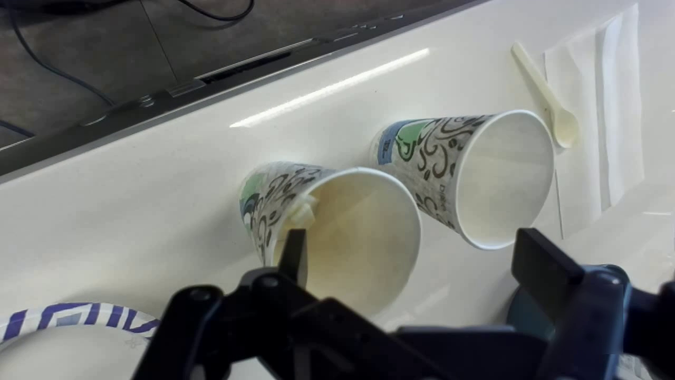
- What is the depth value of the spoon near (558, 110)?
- ~404 millimeters
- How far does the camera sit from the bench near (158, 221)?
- ~253 millimeters
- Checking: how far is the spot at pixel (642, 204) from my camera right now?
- ~556 millimeters
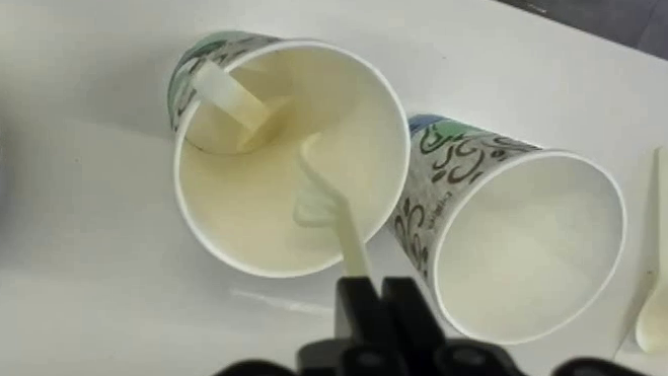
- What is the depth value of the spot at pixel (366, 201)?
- ~290 millimeters
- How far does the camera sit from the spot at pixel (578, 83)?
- ~430 millimeters
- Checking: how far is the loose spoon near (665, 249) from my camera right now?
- ~484 millimeters
